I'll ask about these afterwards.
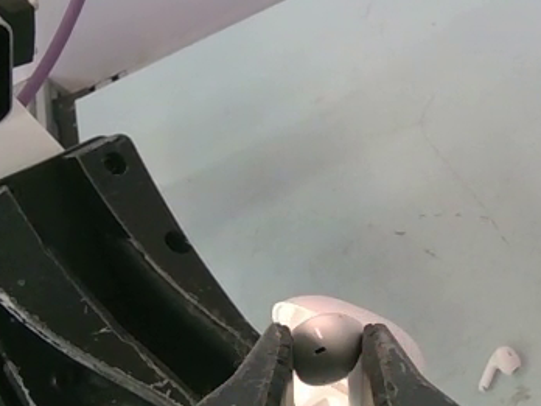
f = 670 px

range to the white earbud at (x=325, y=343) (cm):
14.0
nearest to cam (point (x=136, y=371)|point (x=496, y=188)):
point (x=136, y=371)
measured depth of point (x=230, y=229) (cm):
56.2
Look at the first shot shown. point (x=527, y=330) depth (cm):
41.2
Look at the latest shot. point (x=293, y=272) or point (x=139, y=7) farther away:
point (x=139, y=7)
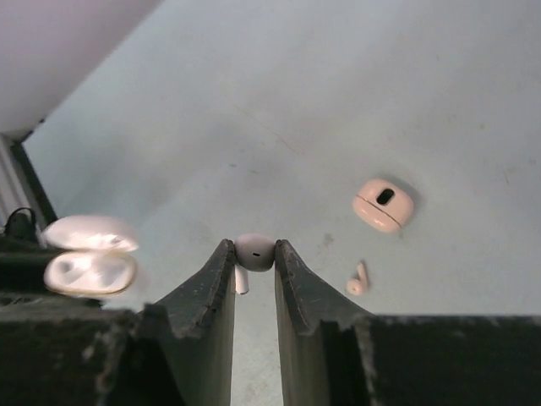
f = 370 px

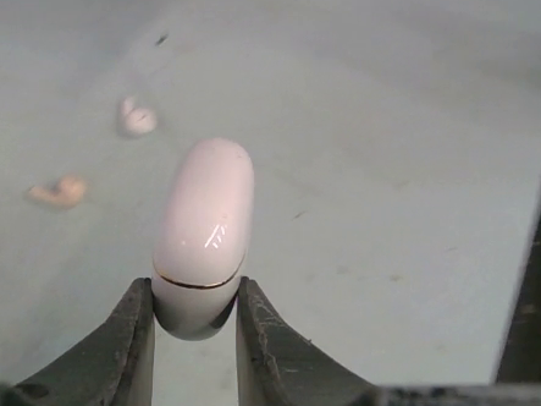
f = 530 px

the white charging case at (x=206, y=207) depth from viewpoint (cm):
12.4
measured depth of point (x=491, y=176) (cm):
31.4
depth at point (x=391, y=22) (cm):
37.9
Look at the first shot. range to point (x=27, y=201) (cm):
21.6
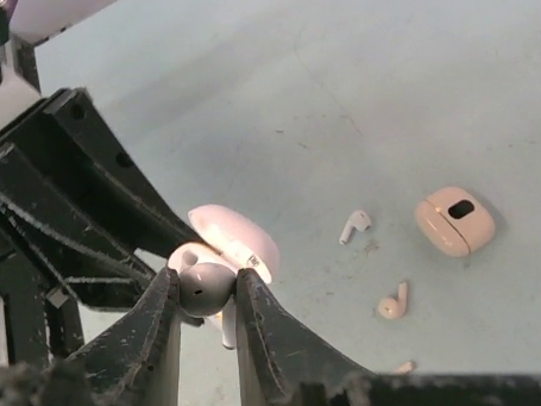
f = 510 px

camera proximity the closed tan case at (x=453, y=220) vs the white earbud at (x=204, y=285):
white earbud
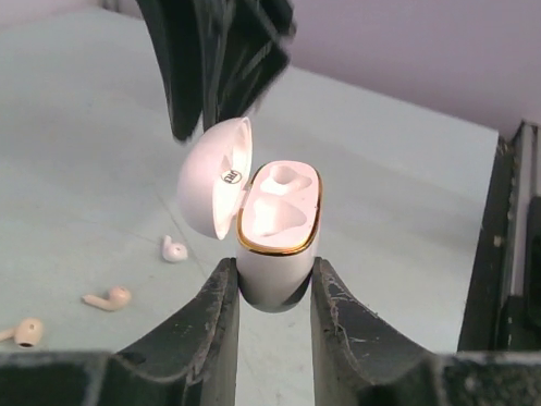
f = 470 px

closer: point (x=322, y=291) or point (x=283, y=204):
point (x=322, y=291)
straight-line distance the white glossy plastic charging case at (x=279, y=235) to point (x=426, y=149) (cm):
48.6
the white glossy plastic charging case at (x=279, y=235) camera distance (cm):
12.4
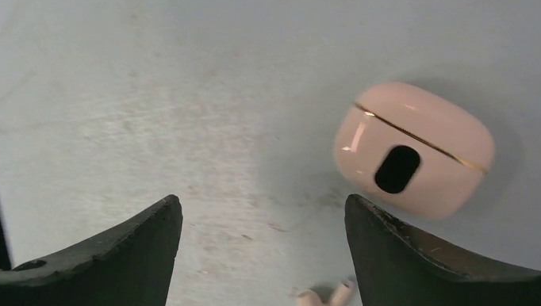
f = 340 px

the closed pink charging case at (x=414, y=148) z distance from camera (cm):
12.4
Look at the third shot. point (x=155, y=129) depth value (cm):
31.0
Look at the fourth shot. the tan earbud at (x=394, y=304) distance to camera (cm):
38.8
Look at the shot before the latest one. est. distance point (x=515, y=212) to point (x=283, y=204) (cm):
43.8
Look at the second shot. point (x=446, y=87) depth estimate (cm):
39.1
